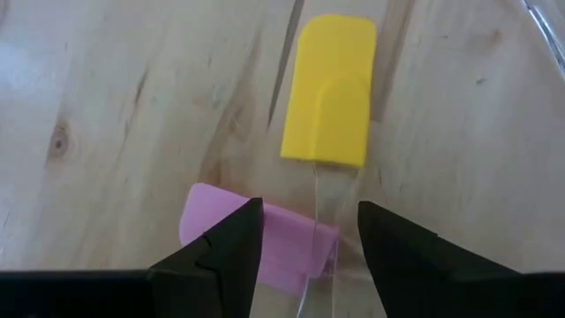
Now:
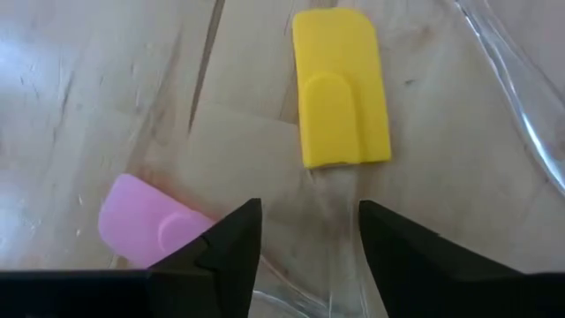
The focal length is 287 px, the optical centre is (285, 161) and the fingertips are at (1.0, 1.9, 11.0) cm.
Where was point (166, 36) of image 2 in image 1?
[245, 31]
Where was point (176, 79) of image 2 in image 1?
[255, 73]
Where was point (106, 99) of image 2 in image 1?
[182, 93]
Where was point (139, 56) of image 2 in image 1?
[216, 51]
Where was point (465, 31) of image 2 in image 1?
[534, 34]
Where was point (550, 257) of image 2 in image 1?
out of view
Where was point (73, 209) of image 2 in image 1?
[148, 205]
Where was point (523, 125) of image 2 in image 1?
out of view
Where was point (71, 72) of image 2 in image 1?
[146, 68]
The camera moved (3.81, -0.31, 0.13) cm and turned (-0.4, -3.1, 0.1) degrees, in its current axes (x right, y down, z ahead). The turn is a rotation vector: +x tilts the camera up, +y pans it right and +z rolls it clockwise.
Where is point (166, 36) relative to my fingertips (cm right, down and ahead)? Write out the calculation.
In image 1: (245, 31)
Lens distortion: small
Corrected for the turn = (245, 31) rotated by (0.4, 3.1, -0.1) degrees = (260, 29)
Disparity in x = 260 - 166 = 94 px
Pixels from centre = 260 - 285 = -25 px
Depth = (focal length * move right - pixels from centre * move ahead) / disparity = (287 * 3.81 - (-25) * 0.13) / 94 = (1093.47 - (-3.25)) / 94 = 1096.72 / 94 = 11.7 cm
Right of the camera = (x - centre x) * depth / focal length = (166 - 285) * 11.7 / 287 = -4.9 cm
Down from the camera = (y - centre y) * depth / focal length = (36 - 161) * 11.7 / 287 = -5.1 cm
Offset = (right, down, depth) - fingertips = (-4.9, -5.1, 11.7) - (1.0, 1.9, 11.0) = (-5.9, -7.0, 0.7) cm
If I closed now, would that point be between the fingertips? no
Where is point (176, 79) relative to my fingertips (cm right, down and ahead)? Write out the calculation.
In image 1: (255, 73)
Lens distortion: small
Corrected for the turn = (255, 73) rotated by (0.4, 3.1, -0.1) degrees = (270, 71)
Disparity in x = 270 - 176 = 94 px
Pixels from centre = 270 - 285 = -15 px
Depth = (focal length * move right - pixels from centre * move ahead) / disparity = (287 * 3.81 - (-15) * 0.13) / 94 = (1093.47 - (-1.95)) / 94 = 1095.42 / 94 = 11.7 cm
Right of the camera = (x - centre x) * depth / focal length = (176 - 285) * 11.7 / 287 = -4.4 cm
Down from the camera = (y - centre y) * depth / focal length = (79 - 161) * 11.7 / 287 = -3.3 cm
Offset = (right, down, depth) - fingertips = (-4.4, -3.3, 11.7) - (1.0, 1.9, 11.0) = (-5.4, -5.2, 0.7) cm
If I closed now, would that point be between the fingertips? no
